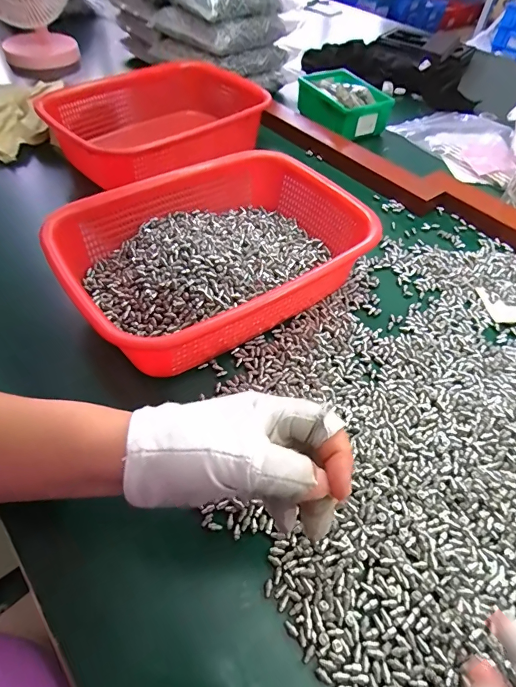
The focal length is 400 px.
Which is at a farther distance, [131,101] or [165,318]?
[131,101]

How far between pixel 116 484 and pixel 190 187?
0.34 meters

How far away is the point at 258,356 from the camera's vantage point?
0.37 meters

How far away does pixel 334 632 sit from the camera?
0.24 metres

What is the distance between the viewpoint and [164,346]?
286 mm

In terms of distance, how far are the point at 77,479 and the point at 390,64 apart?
0.90 m

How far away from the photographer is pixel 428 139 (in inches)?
25.87

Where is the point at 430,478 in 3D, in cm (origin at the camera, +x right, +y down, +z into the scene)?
(12.8, 10.1, 30.1)

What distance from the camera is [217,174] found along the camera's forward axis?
454 mm

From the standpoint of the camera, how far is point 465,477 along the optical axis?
30.1cm

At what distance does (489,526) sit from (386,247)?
12.31 inches

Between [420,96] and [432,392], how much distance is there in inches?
27.32

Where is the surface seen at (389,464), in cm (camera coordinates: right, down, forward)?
(9.9, 9.1, 30.5)

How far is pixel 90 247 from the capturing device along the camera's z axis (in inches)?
16.08

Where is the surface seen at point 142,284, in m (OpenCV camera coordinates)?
(-0.106, -0.055, 0.373)

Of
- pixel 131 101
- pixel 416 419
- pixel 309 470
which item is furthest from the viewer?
pixel 131 101

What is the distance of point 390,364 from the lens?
0.37 m

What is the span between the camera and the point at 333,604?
0.816ft

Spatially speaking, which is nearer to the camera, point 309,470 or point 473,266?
point 309,470

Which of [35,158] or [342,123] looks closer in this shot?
[35,158]

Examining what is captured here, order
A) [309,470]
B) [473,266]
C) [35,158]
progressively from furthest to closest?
[35,158] > [473,266] > [309,470]

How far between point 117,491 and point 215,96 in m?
0.72

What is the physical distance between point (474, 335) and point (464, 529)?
0.19 metres
